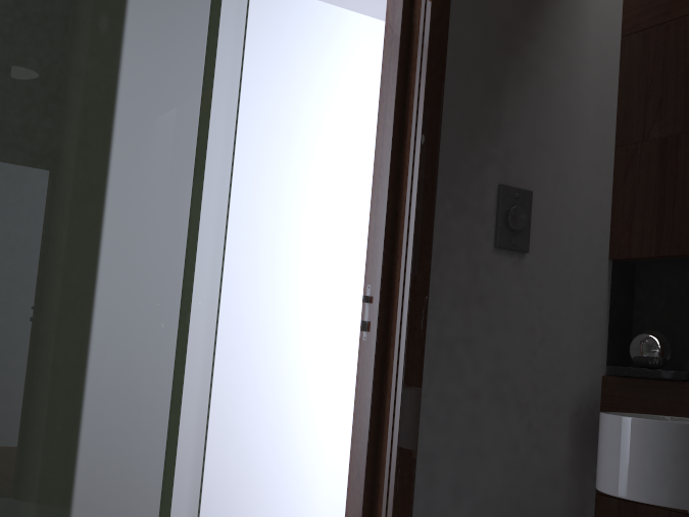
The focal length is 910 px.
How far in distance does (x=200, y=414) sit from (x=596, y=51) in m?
1.87

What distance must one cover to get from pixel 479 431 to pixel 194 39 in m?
1.44

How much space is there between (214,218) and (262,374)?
2667 millimetres

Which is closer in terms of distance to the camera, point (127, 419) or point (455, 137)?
point (127, 419)

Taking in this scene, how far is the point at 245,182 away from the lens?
146 inches

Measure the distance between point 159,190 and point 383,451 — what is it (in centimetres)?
126

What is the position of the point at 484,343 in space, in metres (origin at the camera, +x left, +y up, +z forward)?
(-0.35, -0.21, 2.27)

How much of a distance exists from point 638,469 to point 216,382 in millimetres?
2068

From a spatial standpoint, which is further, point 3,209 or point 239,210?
point 239,210

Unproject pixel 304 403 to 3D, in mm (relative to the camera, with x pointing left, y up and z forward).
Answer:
(168, -609, 3790)

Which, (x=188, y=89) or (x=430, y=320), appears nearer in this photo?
(x=188, y=89)

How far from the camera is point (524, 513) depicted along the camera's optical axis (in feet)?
7.57

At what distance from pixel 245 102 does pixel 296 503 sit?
1.67 metres

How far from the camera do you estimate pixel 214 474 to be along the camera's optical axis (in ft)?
11.7

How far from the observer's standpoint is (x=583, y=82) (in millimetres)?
2499

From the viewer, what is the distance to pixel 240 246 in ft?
12.0

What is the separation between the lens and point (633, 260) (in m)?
2.52

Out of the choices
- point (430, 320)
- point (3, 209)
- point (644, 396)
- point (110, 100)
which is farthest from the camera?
point (644, 396)

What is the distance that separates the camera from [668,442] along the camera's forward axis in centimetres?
180

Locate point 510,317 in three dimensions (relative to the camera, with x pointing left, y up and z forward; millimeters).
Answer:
(-423, -151, 2316)

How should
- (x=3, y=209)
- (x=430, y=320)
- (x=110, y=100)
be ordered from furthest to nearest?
1. (x=430, y=320)
2. (x=110, y=100)
3. (x=3, y=209)

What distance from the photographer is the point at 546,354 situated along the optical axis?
238 cm

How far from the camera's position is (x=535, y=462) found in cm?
233
